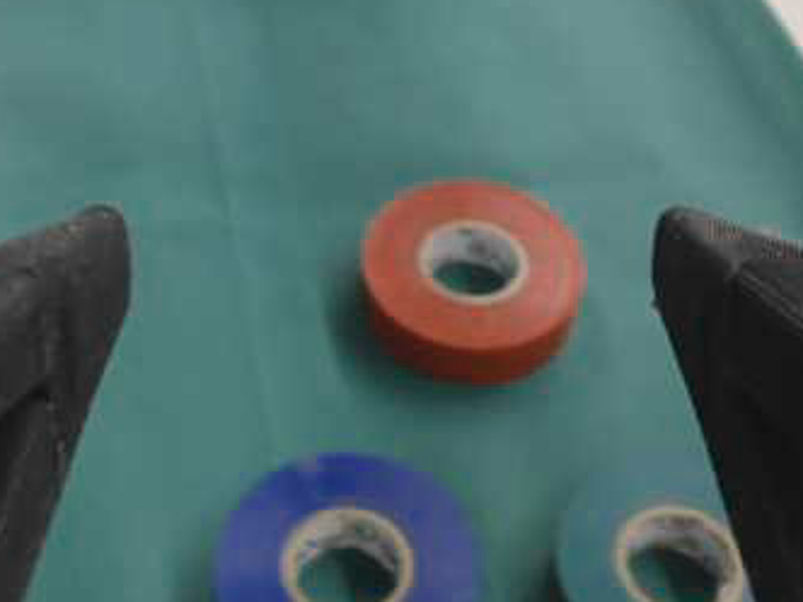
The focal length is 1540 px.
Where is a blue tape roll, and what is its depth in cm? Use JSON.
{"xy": [315, 504], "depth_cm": 44.4}
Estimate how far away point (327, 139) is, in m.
0.57
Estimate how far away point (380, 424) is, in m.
0.49
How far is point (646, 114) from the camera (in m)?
0.59
